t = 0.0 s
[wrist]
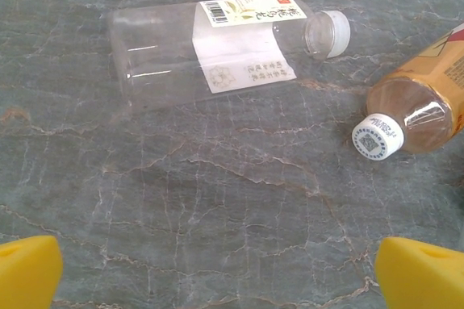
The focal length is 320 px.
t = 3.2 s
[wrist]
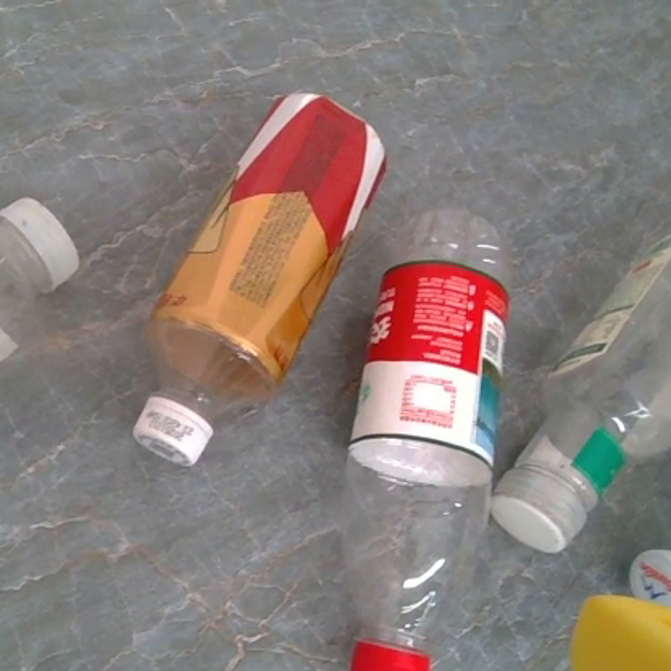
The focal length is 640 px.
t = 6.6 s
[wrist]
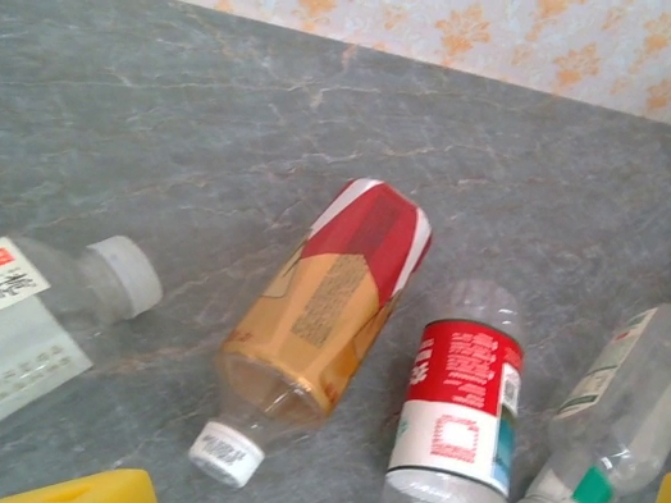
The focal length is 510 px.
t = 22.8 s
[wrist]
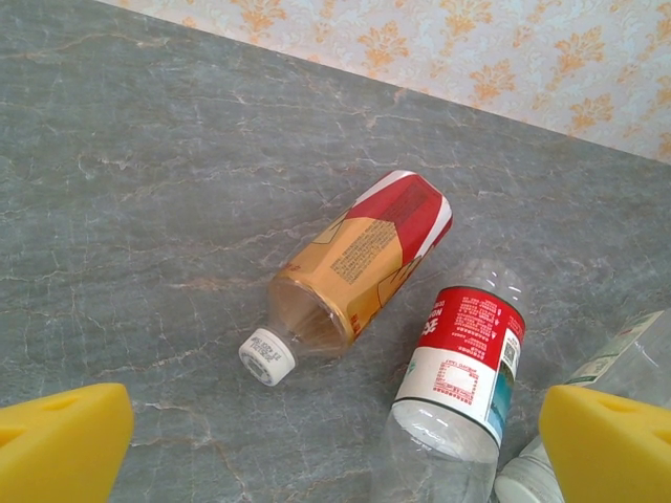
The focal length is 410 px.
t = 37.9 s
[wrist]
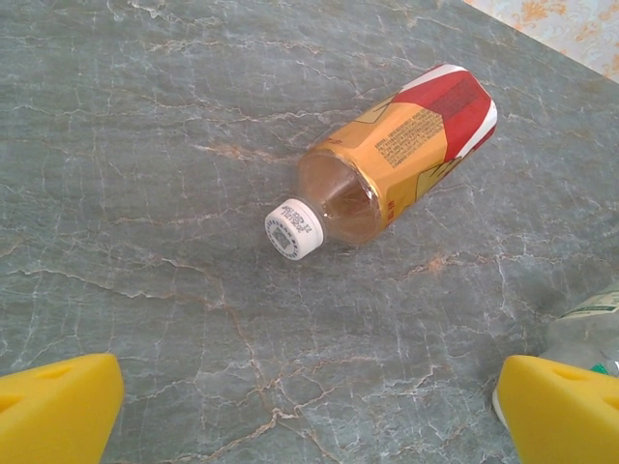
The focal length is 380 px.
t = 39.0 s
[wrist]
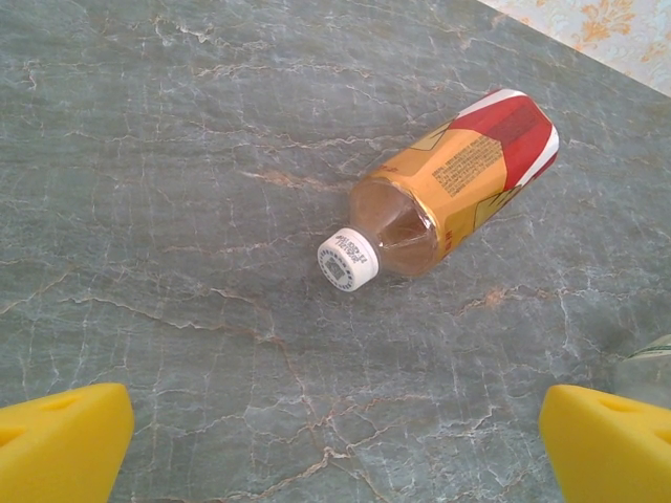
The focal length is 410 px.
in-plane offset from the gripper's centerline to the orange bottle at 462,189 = Right by 3 inches; up by 0 inches
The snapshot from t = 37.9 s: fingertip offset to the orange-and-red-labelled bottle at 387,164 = Right by 2 inches; up by 1 inch; forward by 5 inches
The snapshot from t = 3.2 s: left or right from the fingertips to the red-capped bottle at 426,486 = Right
